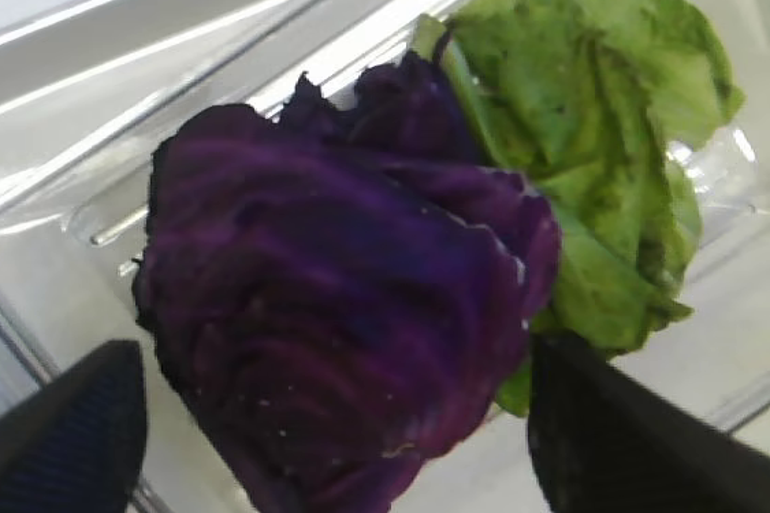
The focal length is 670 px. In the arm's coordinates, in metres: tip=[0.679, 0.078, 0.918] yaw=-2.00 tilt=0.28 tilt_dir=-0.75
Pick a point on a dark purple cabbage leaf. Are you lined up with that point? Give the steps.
Dark purple cabbage leaf: pixel (339, 292)
Going straight down, the gripper lands at: (324, 338)
Offset right in the picture ~ 0.004 m
Offset up in the picture ~ 0.011 m
Picture right, in the arm's axes = (cos(yaw), sin(yaw)) = (cos(-2.00), sin(-2.00)) = (-0.416, -0.909)
Picture up, in the arm's axes = (-sin(yaw), cos(yaw)) = (0.909, -0.416)
Move = offset right * picture right + offset up * picture up = 0.004 * (-0.416, -0.909) + 0.011 * (0.909, -0.416) = (0.008, -0.008) m
Target = tip + move = (0.679, 0.078) + (0.008, -0.008) = (0.687, 0.070) m
Length of the move = sqrt(0.008**2 + (-0.008)**2) = 0.011 m
Lined up (within 0.02 m)? 0.011 < 0.02, so yes
